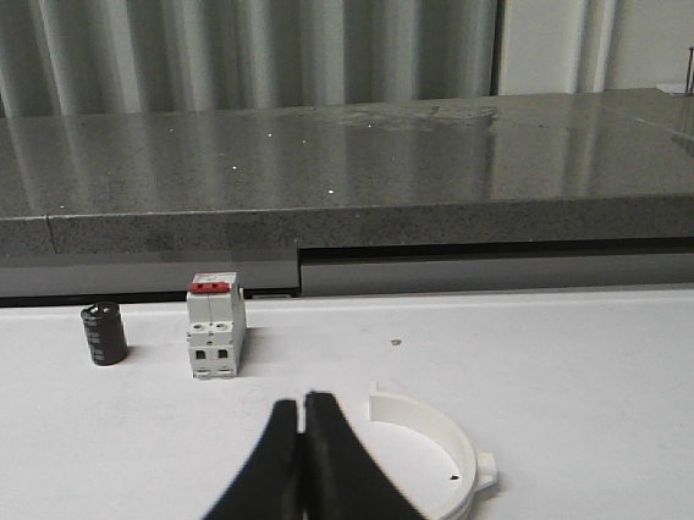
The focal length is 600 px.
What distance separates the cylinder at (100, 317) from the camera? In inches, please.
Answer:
19.1 inches
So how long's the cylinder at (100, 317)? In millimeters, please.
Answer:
51 millimeters
